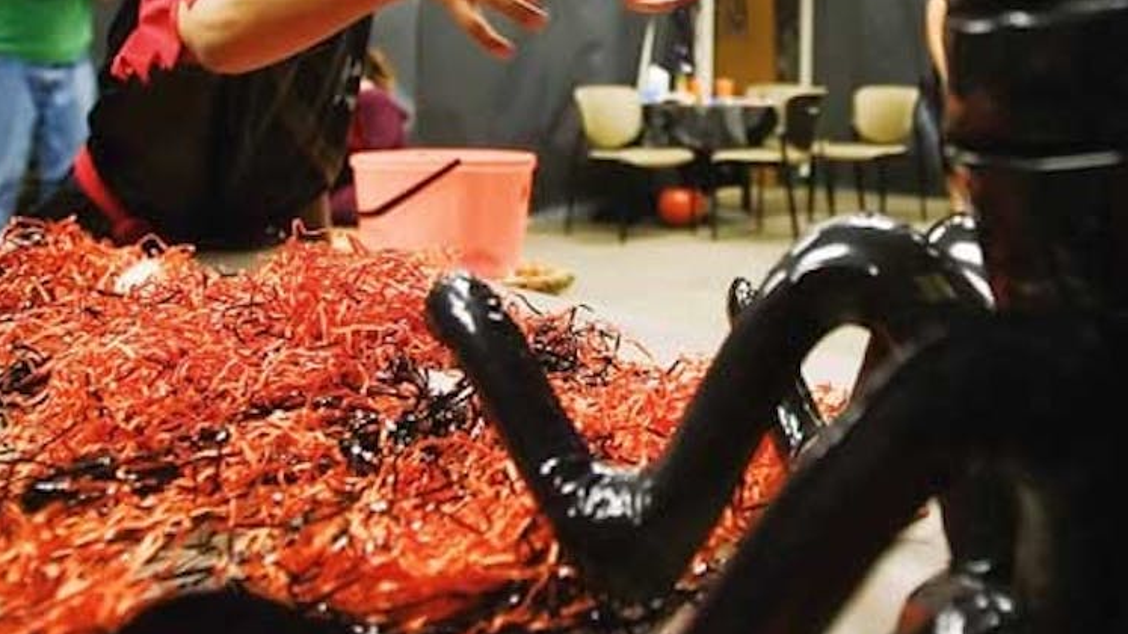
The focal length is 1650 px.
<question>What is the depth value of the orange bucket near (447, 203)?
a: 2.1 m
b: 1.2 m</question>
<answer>a</answer>
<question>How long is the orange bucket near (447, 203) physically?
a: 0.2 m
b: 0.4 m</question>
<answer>a</answer>
